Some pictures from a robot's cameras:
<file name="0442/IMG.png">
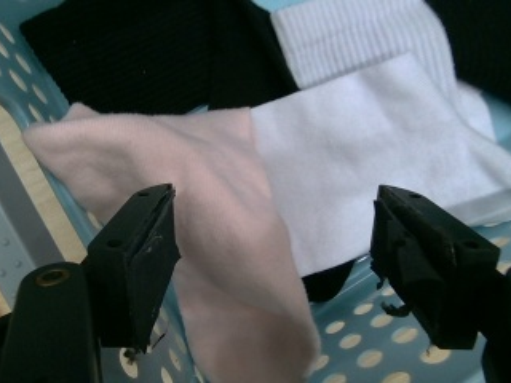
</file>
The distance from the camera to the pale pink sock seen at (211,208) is 4.1 inches.
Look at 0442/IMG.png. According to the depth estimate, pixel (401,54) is 5.9 inches from the camera.
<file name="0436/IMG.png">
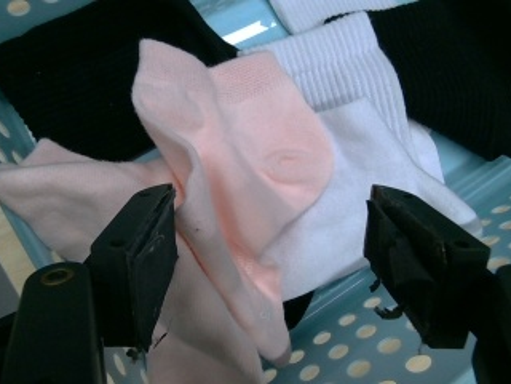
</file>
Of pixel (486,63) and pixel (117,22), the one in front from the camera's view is pixel (117,22).
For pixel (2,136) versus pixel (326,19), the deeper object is pixel (326,19).
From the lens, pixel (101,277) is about 2.6 inches away.
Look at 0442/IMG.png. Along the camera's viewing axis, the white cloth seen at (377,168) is 6.2 inches out.
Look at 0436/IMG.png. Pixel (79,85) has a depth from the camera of 6.2 inches.
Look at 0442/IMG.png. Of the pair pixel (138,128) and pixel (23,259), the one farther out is pixel (138,128).
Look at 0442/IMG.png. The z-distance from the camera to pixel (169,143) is 4.2 inches.
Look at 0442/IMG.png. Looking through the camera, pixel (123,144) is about 4.2 inches away.
